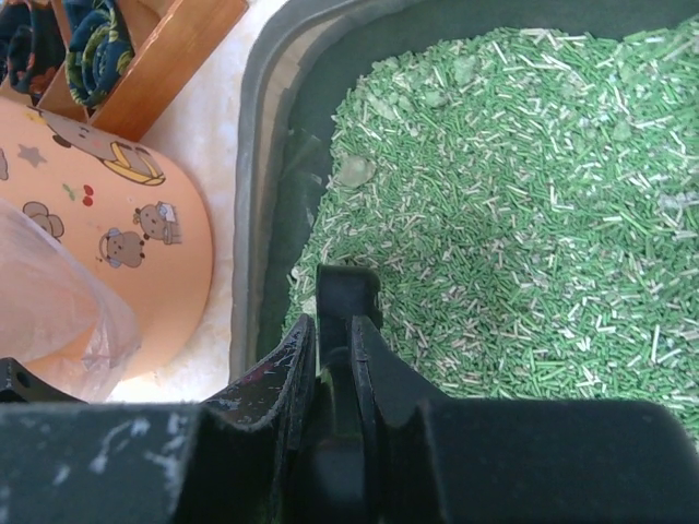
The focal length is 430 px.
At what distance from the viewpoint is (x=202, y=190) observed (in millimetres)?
371

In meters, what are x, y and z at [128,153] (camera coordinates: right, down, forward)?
(-0.163, -0.083, 0.313)

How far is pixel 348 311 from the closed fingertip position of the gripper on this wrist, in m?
0.027

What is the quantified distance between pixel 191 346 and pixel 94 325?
138 mm

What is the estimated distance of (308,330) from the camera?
0.127 m

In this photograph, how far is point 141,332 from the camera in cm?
29.6

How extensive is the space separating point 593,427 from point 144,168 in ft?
1.114

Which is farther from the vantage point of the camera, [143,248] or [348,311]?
[143,248]

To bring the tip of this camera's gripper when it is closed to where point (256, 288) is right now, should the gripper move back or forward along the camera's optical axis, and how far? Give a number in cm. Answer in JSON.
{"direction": "forward", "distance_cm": 7.0}

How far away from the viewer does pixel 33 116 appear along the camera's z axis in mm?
266

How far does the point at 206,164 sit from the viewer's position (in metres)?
0.370

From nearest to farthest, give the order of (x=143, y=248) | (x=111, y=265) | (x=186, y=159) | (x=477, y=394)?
(x=477, y=394)
(x=111, y=265)
(x=143, y=248)
(x=186, y=159)

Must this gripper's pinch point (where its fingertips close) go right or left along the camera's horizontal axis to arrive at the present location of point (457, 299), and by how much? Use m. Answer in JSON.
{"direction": "right", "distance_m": 0.059}

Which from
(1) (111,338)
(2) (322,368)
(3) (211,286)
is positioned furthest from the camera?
(3) (211,286)

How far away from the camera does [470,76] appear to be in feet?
0.707

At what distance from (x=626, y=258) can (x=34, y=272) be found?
27.8 cm

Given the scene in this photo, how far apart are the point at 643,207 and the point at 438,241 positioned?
9.6cm

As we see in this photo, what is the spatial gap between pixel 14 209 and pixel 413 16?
0.214 meters

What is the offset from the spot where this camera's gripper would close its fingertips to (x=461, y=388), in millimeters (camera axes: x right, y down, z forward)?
(58, 40, 59)

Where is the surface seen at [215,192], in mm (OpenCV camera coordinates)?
(-113, -62, 362)

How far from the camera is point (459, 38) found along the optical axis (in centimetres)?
21.8

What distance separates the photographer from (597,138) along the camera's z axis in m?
0.203

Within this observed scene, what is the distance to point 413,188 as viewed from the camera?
25.4 centimetres

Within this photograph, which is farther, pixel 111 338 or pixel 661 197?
pixel 111 338

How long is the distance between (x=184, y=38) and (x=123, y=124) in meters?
0.106

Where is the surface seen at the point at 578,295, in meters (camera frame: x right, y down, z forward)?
(0.104, 0.013, 0.193)

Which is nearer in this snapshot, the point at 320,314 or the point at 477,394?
the point at 320,314
